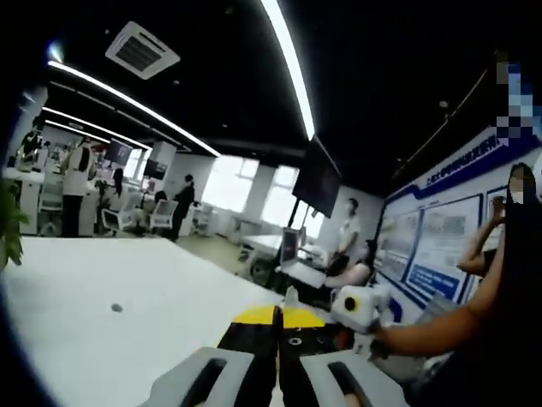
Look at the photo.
distance camera to the spot at <271, 161>: 5.0 m
the spot at <332, 267> depth estimate: 2.0 m
the spot at <203, 192> ↔ the spot at <220, 279> distance: 4.8 m
camera range to the spot at <220, 279>: 0.8 m
